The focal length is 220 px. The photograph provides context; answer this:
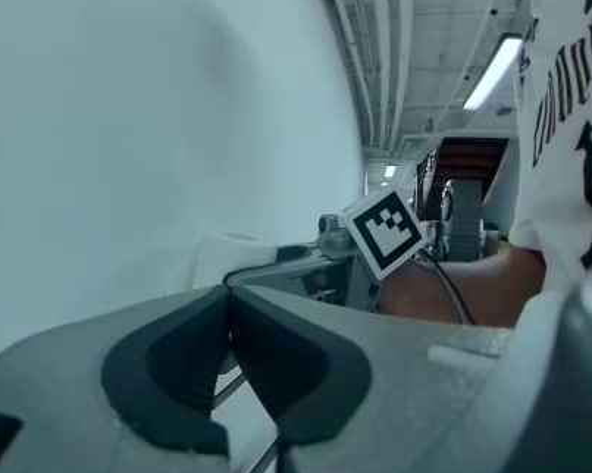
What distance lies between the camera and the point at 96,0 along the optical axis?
0.222 ft

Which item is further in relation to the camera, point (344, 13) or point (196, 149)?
point (344, 13)

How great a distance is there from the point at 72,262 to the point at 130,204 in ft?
0.248

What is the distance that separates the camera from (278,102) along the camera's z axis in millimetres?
447

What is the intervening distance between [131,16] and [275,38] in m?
0.399

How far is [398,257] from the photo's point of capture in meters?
0.224

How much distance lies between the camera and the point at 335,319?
8.7 centimetres

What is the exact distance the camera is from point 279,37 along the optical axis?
41.5cm

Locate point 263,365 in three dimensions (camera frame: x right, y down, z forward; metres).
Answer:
(-0.011, 0.056, 0.095)

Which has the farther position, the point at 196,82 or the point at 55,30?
the point at 196,82

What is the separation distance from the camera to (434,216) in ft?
15.173

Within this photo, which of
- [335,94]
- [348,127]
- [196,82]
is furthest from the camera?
[348,127]

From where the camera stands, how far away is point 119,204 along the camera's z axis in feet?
0.529

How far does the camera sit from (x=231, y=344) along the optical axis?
11.1 cm

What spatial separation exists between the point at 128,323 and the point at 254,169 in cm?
36.4

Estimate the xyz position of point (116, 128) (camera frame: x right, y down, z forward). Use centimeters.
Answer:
(-15.6, -9.1, 13.7)

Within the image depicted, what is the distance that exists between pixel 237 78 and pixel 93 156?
0.267 metres

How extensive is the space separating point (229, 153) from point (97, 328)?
303 millimetres

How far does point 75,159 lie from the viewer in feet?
0.364

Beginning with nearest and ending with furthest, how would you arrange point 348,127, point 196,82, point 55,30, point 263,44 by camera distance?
1. point 55,30
2. point 196,82
3. point 263,44
4. point 348,127

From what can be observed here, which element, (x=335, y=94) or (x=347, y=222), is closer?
(x=347, y=222)

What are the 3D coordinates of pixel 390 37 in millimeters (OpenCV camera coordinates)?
(830, -1408, 1279)

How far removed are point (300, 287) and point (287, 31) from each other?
64.3 cm
